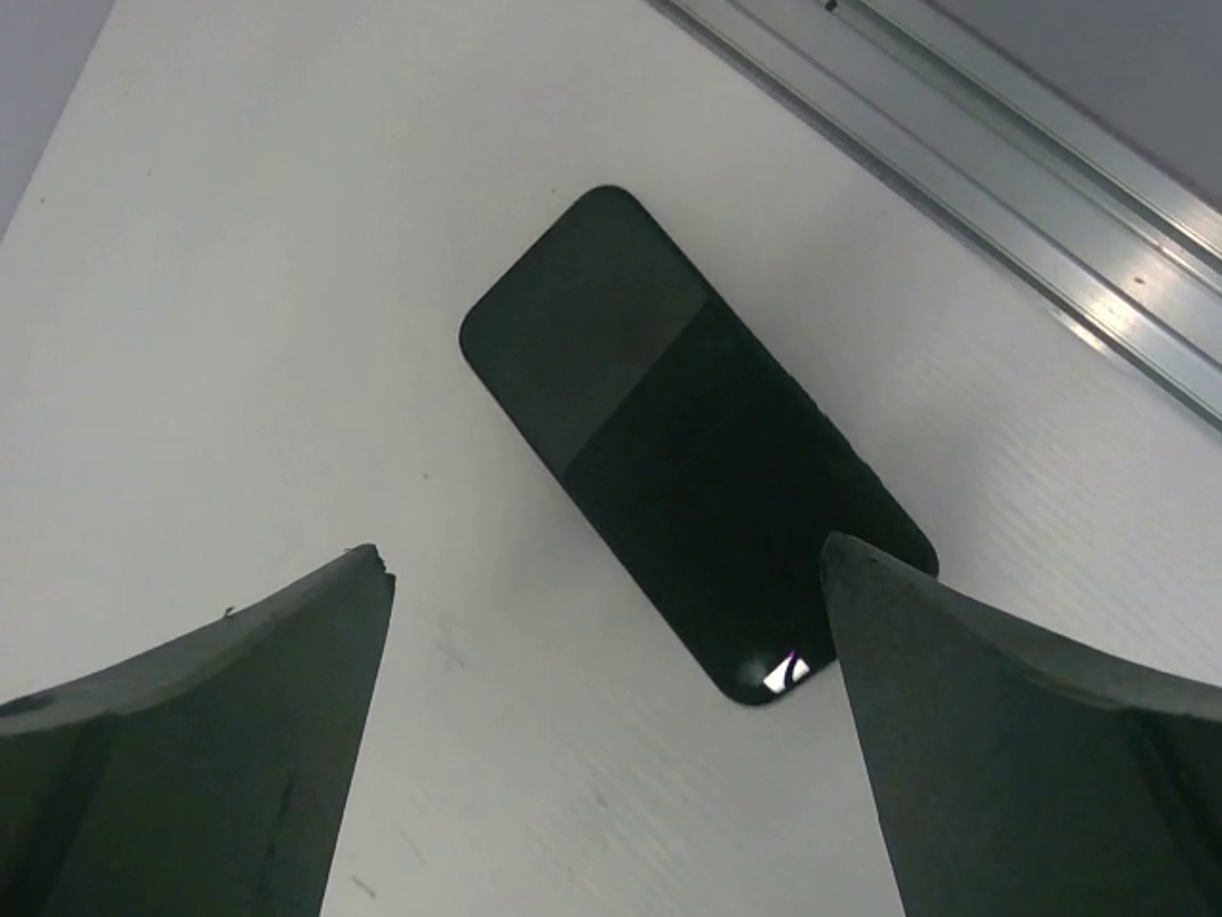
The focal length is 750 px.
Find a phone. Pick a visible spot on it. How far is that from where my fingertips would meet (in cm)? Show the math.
Where the fingertips would meet: at (606, 556), depth ≈ 14.9 cm
Phone: at (697, 440), depth ≈ 21.1 cm
Ahead = object depth − fingertip depth = 21.1 − 14.9 = 6.2 cm
Right of the fingertips ≈ 2.5 cm
Down from the fingertips ≈ -2.6 cm
Distance = √(ahead² + right² + down²) = √(6.2² + 2.5² + (-2.6)²) = 7.2 cm
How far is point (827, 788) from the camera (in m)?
0.21
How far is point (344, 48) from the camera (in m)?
0.24
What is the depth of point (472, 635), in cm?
24.8
